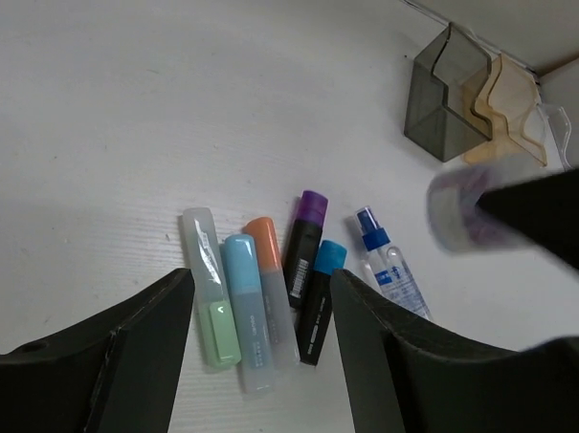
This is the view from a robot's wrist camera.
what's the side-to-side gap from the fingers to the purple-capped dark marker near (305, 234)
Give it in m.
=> 0.032 to the right
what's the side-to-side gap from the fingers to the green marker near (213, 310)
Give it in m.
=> 0.037 to the left
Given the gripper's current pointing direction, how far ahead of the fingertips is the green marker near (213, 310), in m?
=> 0.044
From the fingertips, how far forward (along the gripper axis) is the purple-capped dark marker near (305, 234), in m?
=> 0.121
